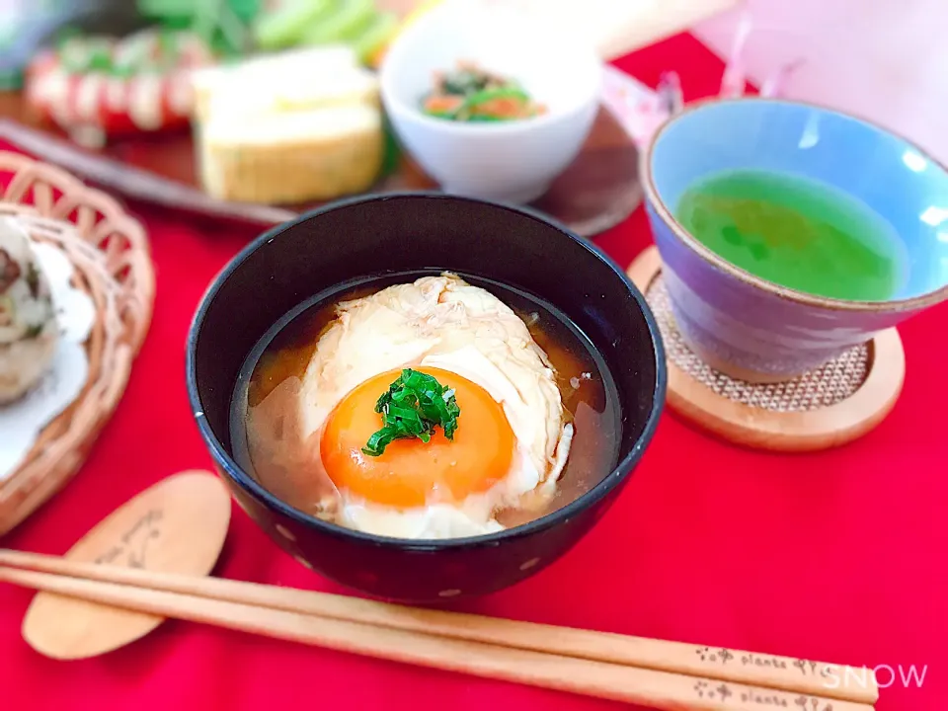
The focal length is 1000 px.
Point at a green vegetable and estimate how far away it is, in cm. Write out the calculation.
Position in the image: (413, 411)
Edges: (362, 447), (450, 389)
Apparent size = √((450 − 362)² + (447 − 389)²) = 105 px
Physical size ≈ 2.4 cm
Distance = focal length × physical size ÷ apparent size = 1000 × 2.4 ÷ 105 = 22.9 cm
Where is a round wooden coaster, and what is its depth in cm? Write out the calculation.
Position in the image: (781, 403)
Edges: (667, 354), (886, 415)
Apparent size = √((886 − 667)² + (415 − 354)²) = 227 px
Physical size ≈ 6.5 cm
Distance = focal length × physical size ÷ apparent size = 1000 × 6.5 ÷ 227 = 28.6 cm
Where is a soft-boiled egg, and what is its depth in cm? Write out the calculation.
Position in the image: (484, 396)
Edges: (330, 325), (543, 501)
Apparent size = √((543 − 330)² + (501 − 325)²) = 276 px
Physical size ≈ 6.8 cm
Distance = focal length × physical size ÷ apparent size = 1000 × 6.8 ÷ 276 = 24.6 cm
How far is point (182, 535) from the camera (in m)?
0.254
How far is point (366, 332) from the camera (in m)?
0.261
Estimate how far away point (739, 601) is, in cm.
25.4
